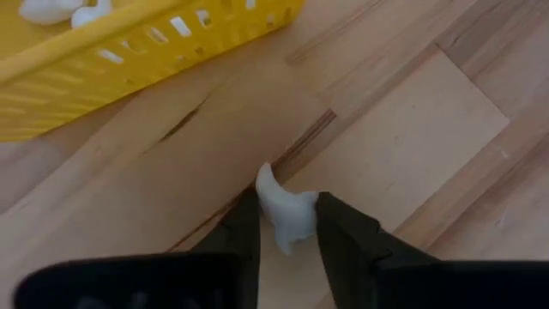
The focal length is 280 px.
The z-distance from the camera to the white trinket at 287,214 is 10 centimetres.
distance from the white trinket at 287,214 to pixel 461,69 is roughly 9 centimetres
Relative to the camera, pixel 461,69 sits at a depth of 11 centimetres.
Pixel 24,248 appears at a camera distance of 11 centimetres.
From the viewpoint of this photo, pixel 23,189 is 11 centimetres away.
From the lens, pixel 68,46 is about 6 centimetres away.
